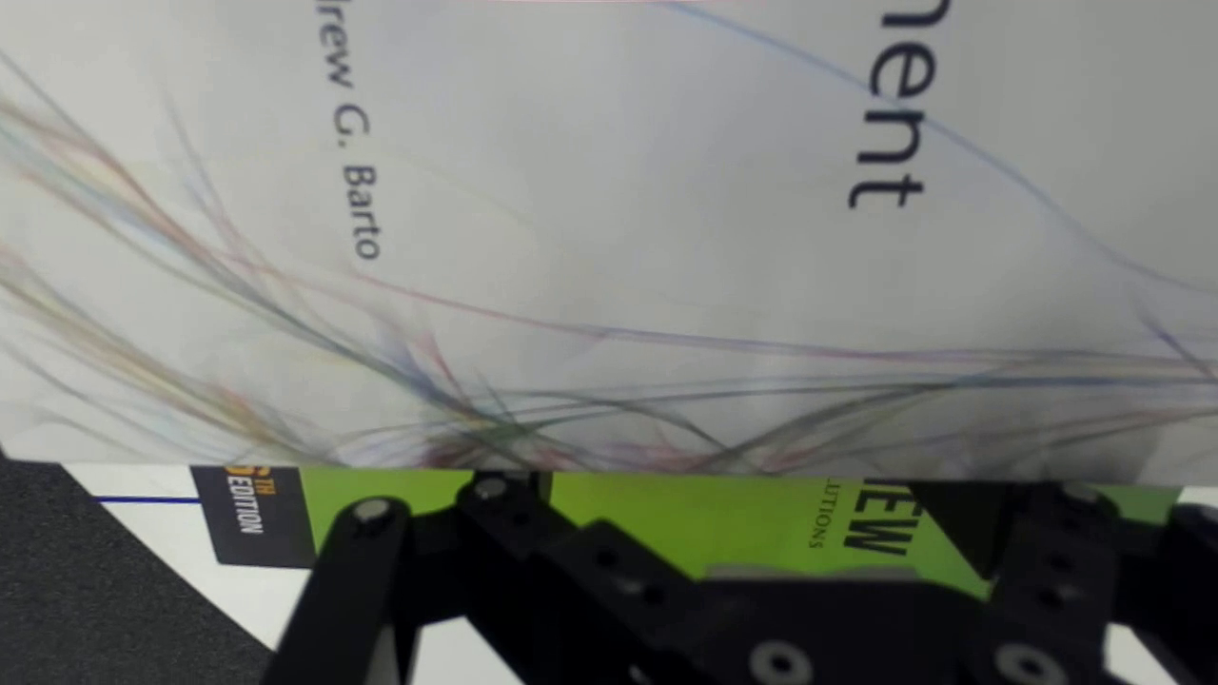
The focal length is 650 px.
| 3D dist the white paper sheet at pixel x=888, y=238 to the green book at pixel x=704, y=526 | 10.4 centimetres |
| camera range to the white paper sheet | 9.8 centimetres |
